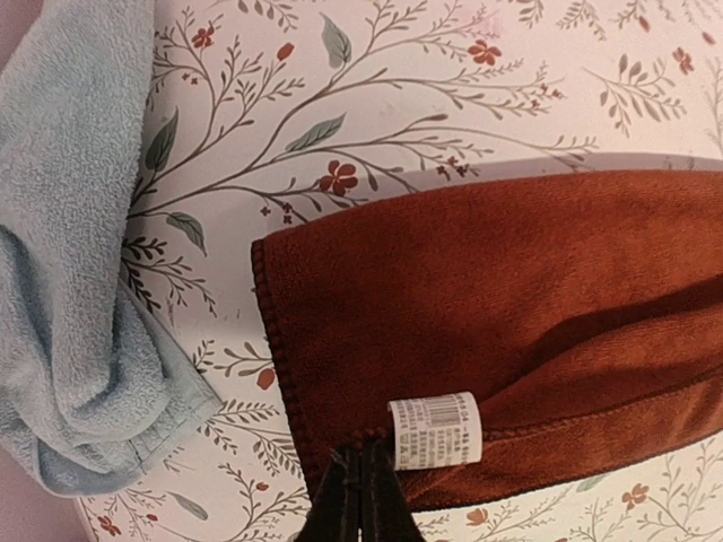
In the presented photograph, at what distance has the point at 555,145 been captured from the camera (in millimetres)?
152

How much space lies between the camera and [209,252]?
16.5 centimetres

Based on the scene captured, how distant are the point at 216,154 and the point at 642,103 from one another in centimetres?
21.2

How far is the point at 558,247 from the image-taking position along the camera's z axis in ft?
0.460

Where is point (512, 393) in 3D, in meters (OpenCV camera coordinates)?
(0.058, 0.048, 0.132)

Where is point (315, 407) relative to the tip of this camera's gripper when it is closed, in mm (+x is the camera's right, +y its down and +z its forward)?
(-17, 3, 49)

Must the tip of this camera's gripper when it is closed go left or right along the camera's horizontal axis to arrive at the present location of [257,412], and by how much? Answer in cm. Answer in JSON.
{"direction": "left", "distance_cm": 4.7}

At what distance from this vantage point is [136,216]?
0.168m

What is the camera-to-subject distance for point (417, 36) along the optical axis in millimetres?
155

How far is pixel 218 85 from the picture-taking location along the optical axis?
0.163 metres

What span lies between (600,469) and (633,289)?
83mm

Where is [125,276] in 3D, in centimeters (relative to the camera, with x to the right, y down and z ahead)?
(-11.7, 0.5, 17.0)

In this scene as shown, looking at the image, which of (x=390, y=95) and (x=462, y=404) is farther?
(x=390, y=95)

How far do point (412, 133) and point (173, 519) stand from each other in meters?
0.245

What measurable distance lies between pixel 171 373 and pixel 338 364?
0.272 feet

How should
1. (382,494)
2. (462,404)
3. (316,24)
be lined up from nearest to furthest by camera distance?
(382,494), (462,404), (316,24)

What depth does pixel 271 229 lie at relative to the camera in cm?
16.3

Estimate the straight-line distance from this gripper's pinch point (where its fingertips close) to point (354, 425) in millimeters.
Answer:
47

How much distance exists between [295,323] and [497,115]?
12.3 centimetres

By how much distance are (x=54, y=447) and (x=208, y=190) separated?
0.174m

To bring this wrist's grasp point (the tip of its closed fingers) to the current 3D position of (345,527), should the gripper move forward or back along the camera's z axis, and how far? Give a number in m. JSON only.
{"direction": "back", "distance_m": 0.034}

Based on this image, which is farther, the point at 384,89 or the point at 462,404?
the point at 384,89

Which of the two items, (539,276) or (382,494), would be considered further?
(539,276)

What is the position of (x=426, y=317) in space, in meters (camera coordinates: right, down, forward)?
(0.026, 0.020, 0.144)

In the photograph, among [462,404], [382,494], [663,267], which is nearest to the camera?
[382,494]

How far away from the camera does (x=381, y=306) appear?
146 mm

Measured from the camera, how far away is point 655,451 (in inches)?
5.16
